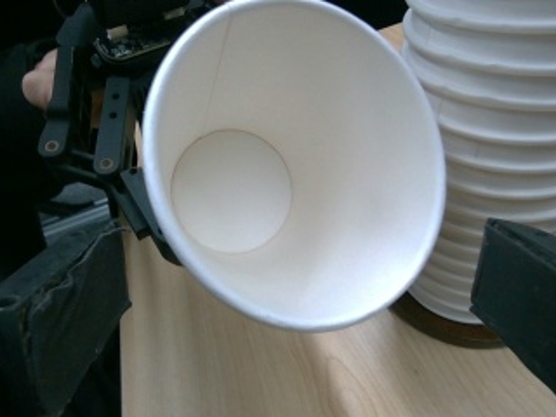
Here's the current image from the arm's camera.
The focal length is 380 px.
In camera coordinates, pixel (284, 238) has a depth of 6.4 inches.
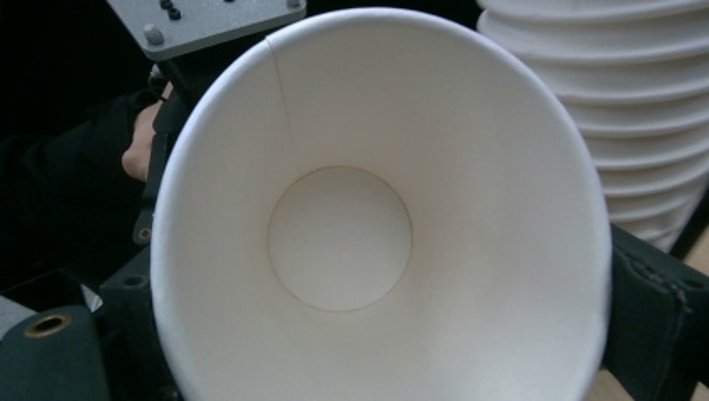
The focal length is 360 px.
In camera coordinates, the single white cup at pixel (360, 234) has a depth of 5.1 inches.
